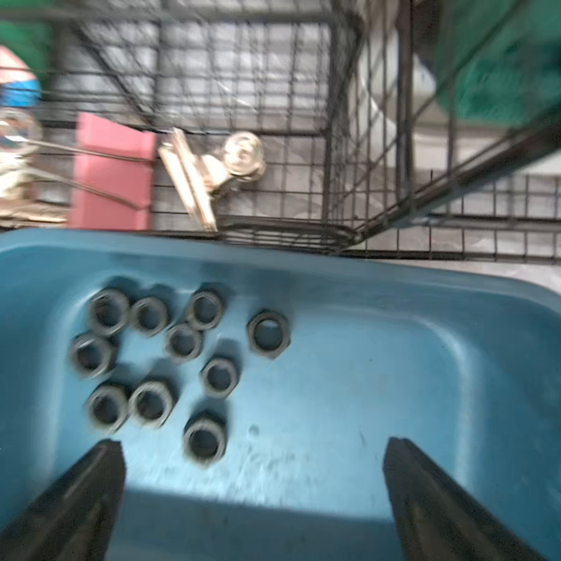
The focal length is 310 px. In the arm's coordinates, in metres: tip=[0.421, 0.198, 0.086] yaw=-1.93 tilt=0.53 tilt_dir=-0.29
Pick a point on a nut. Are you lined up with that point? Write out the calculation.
Nut: at (151, 402)
Spot straight below the gripper: (264, 387)
Error right in the picture ≈ -0.058 m
Error up in the picture ≈ -0.005 m
Picture right, in the arm's axes = (cos(yaw), sin(yaw)) = (cos(-1.93), sin(-1.93)) = (-0.352, -0.936)
Picture up, in the arm's axes = (-sin(yaw), cos(yaw)) = (0.936, -0.352)
Move = error right × picture right + error up × picture up = -0.058 × (-0.352, -0.936) + (-0.005) × (0.936, -0.352) = (0.016, 0.056) m
Target = tip + move = (0.421, 0.198) + (0.016, 0.056) = (0.437, 0.254) m
Length of the move = √(0.016² + 0.056²) = 0.058 m
Lined up (within 0.02 m)? 0.058 ≥ 0.02, so no
